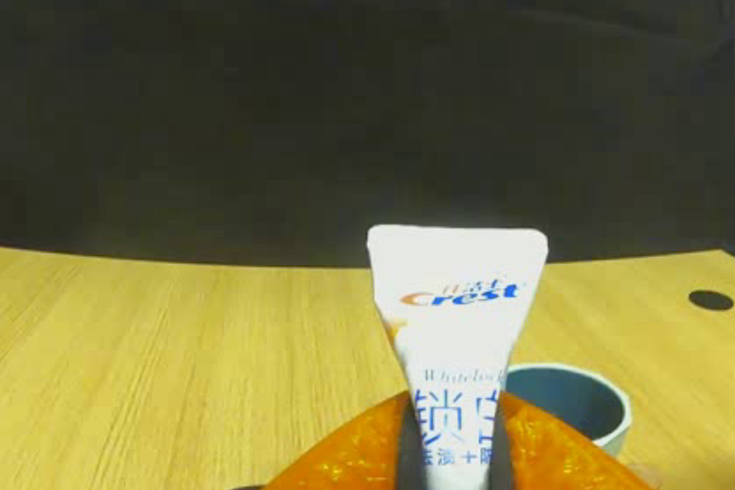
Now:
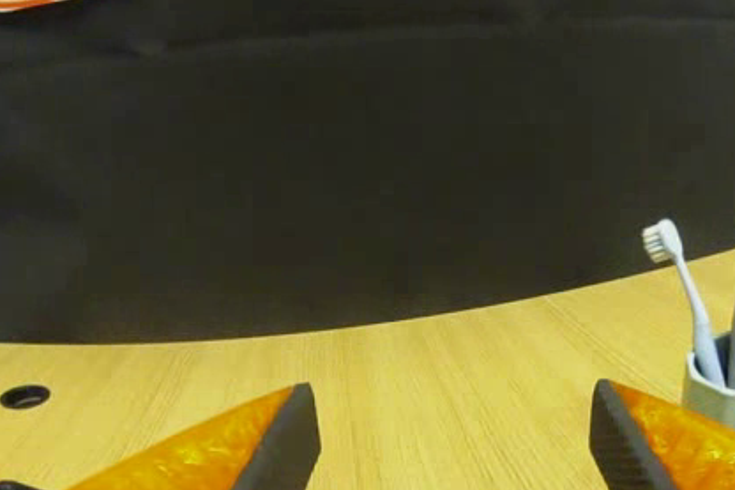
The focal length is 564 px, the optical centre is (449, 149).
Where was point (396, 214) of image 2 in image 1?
[284, 159]
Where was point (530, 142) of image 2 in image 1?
[419, 116]
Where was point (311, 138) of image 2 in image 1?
[222, 81]
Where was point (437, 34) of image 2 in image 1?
[352, 5]
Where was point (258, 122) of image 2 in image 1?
[180, 60]
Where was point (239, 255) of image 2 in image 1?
[144, 172]
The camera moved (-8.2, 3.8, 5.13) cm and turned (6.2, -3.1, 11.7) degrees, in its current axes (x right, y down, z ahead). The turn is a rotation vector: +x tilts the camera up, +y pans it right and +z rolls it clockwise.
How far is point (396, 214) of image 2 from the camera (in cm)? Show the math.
Match in image 1: (284, 159)
Lens distortion: too large to triangulate
Estimated depth ~ 54.3 cm
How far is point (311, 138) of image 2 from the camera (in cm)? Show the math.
Match in image 1: (222, 81)
Lens distortion: too large to triangulate
Estimated depth ~ 51.0 cm
